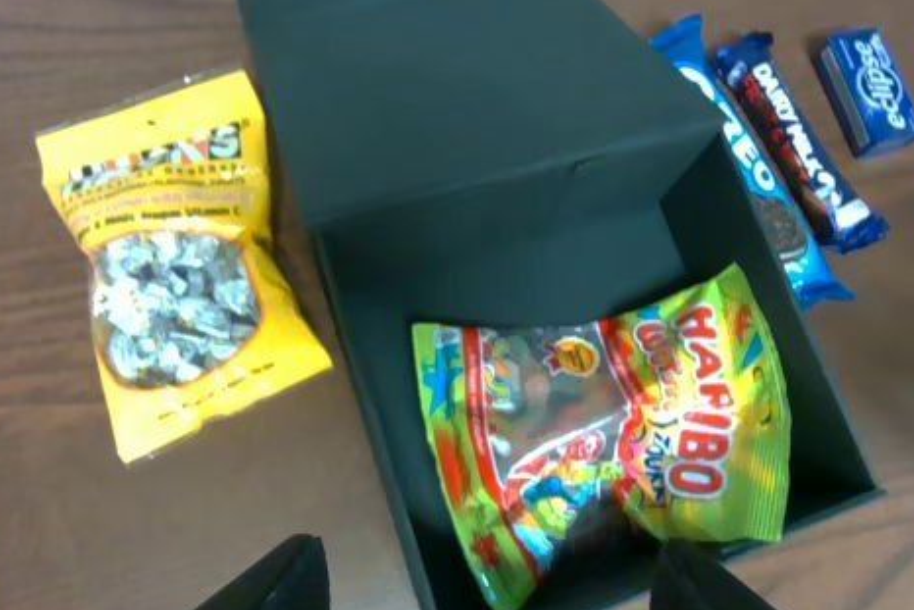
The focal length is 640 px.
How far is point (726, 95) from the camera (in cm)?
39.4
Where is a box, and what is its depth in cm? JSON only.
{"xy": [505, 150], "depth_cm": 27.6}
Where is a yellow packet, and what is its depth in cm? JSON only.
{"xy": [155, 167], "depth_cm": 29.5}
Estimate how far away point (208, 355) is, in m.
0.286
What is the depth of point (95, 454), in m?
0.297
